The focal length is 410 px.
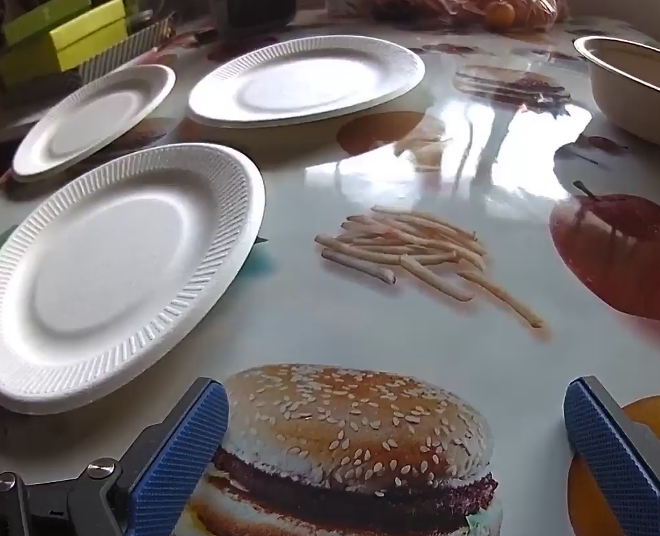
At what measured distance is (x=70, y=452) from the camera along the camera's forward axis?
0.112m

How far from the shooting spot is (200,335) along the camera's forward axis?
5.57 inches

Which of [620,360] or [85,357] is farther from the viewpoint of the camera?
[85,357]

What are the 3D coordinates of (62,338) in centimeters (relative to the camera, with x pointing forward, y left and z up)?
(14.8, 11.8, -3.0)

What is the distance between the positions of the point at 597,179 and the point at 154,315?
0.219 m

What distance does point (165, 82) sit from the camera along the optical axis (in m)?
0.308

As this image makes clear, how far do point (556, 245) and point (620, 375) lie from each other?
0.064 metres

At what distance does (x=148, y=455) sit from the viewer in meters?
0.076

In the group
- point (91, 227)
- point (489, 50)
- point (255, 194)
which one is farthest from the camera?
point (489, 50)

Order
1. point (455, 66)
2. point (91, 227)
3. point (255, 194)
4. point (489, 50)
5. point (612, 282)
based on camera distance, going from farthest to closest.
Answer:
1. point (489, 50)
2. point (455, 66)
3. point (91, 227)
4. point (255, 194)
5. point (612, 282)

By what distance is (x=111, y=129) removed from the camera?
29.1cm

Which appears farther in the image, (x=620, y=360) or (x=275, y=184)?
(x=275, y=184)

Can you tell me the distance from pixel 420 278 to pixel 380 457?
0.068 meters

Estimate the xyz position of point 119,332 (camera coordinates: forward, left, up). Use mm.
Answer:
(146, 86, -25)

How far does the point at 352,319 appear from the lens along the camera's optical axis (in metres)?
0.138

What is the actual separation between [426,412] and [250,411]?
53 mm

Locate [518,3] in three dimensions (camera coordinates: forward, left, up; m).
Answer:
(0.377, -0.216, 0.326)

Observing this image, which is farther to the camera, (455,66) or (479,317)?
(455,66)

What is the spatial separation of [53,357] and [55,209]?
0.379ft

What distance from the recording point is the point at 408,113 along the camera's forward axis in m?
0.241

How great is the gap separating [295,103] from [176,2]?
24.80 inches

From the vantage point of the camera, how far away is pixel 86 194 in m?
0.218

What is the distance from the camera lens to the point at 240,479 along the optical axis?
10.3 centimetres
